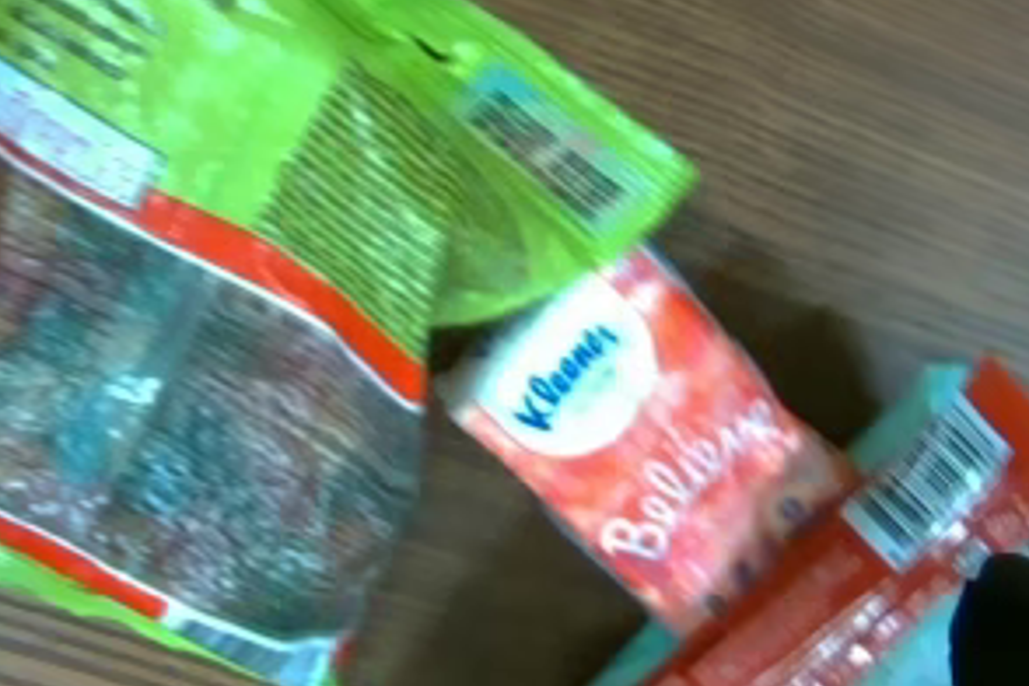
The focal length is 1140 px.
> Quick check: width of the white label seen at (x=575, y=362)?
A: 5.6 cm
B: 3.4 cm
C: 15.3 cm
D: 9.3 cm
B
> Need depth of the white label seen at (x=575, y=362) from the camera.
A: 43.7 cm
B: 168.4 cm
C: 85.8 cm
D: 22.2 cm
D
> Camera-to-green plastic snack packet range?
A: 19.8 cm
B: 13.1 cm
A
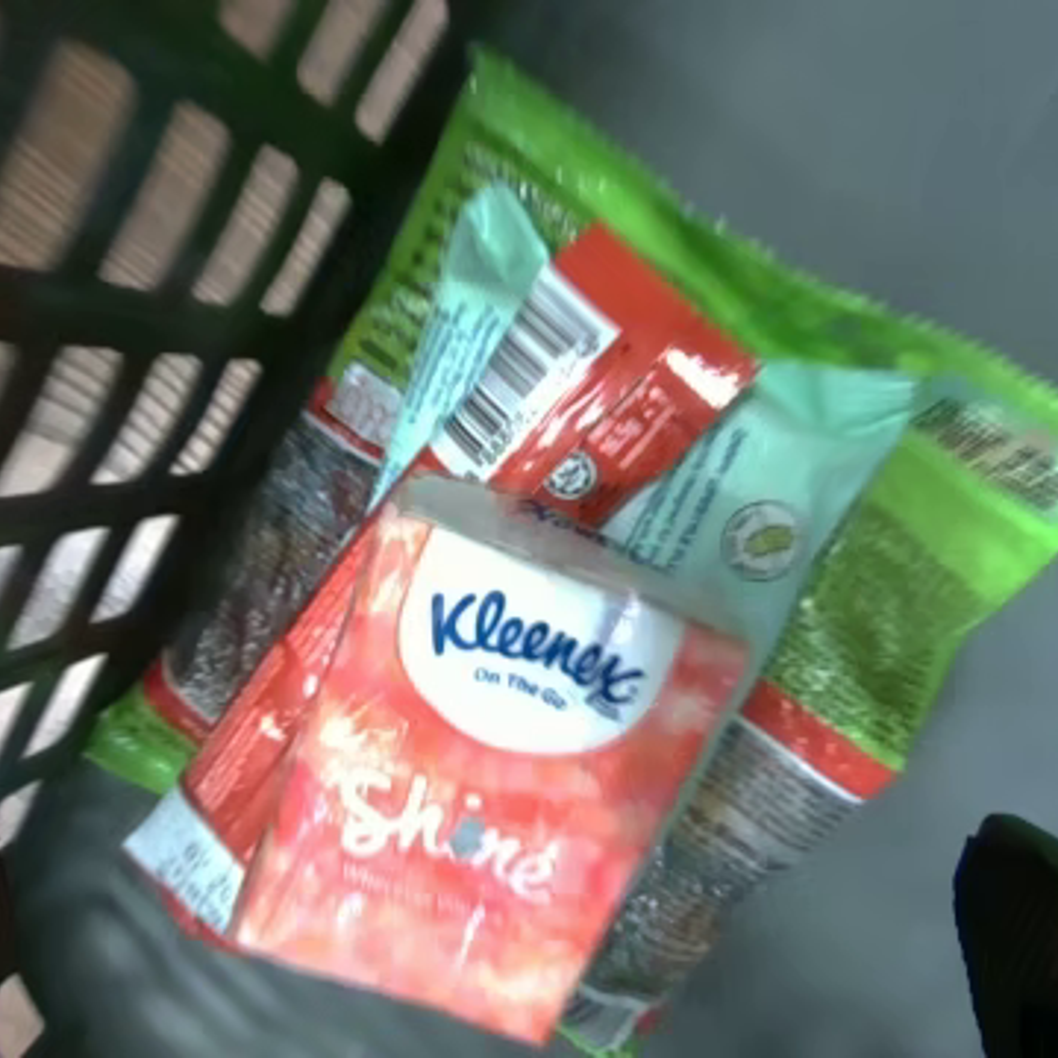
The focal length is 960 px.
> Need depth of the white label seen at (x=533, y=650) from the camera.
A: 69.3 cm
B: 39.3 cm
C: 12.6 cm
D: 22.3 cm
C
